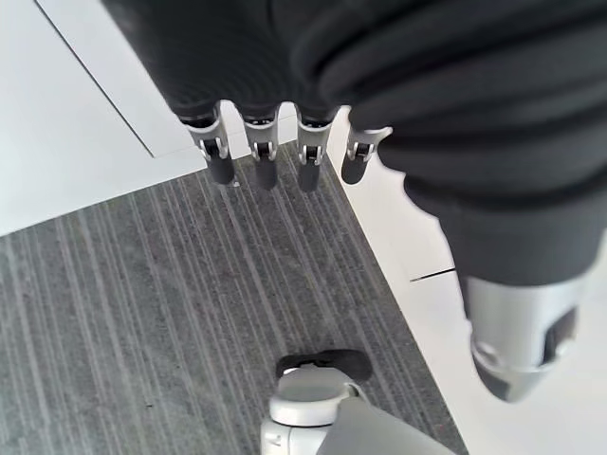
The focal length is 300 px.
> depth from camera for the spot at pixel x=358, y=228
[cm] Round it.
69 cm.
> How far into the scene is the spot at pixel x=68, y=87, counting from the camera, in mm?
412 mm.
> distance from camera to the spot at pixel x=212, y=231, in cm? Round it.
66 cm.
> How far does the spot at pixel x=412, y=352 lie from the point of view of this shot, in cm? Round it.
64 cm.
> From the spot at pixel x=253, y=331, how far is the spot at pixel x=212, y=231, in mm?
238 mm.
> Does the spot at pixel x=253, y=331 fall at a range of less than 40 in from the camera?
Yes.
